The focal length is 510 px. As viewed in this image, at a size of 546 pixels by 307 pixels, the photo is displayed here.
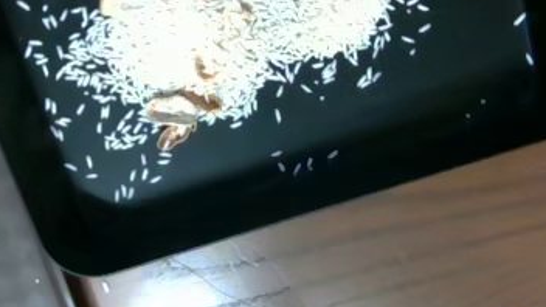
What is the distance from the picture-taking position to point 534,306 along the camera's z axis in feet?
0.980

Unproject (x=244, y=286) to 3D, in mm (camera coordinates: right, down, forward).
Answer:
(-17, 75, 282)

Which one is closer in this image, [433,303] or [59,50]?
[59,50]

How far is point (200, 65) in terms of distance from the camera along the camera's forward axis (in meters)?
0.253

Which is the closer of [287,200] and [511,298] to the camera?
[287,200]

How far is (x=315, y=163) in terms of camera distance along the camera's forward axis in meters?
0.269

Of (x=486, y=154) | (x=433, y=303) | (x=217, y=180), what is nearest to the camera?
(x=486, y=154)

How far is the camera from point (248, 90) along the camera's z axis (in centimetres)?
25.8

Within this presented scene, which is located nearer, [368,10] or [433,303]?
[368,10]

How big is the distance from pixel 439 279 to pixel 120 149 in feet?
0.631

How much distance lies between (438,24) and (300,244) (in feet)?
0.443

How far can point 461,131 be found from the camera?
0.891ft

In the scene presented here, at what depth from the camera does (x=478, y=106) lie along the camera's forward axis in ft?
0.891

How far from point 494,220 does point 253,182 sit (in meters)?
0.136

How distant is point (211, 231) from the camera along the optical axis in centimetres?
24.7

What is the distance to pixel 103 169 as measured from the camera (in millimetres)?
261

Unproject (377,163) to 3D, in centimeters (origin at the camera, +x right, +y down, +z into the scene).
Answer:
(5.4, 0.6, 26.6)

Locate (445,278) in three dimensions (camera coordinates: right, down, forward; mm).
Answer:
(98, 71, 291)

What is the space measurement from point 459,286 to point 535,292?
0.045 meters

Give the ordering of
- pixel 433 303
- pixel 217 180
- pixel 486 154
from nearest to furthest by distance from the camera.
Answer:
pixel 486 154
pixel 217 180
pixel 433 303

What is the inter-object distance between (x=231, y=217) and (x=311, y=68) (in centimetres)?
8.6

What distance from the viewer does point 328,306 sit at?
0.288m

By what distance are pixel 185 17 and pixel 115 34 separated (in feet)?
0.118
